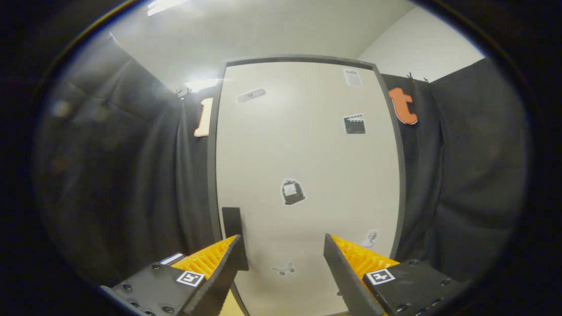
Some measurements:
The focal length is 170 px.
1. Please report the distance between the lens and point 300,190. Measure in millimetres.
265 millimetres.
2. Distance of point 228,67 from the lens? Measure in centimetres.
31.0 centimetres.
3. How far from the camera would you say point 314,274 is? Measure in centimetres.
23.8 centimetres.
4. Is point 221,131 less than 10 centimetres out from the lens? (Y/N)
N.
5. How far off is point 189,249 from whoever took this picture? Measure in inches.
27.6 inches.
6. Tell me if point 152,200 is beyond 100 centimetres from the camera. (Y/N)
N.
